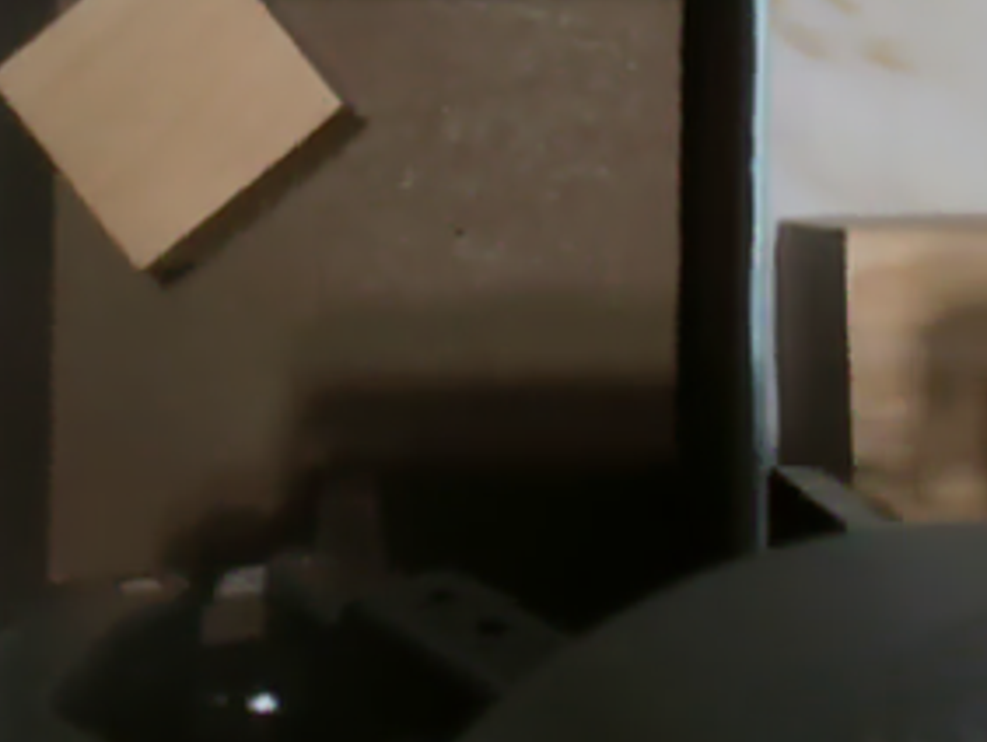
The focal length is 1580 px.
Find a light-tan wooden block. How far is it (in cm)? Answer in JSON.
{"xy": [169, 96], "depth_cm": 29.8}
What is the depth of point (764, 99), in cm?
26.8
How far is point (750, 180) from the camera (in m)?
0.270
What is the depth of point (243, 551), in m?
0.348
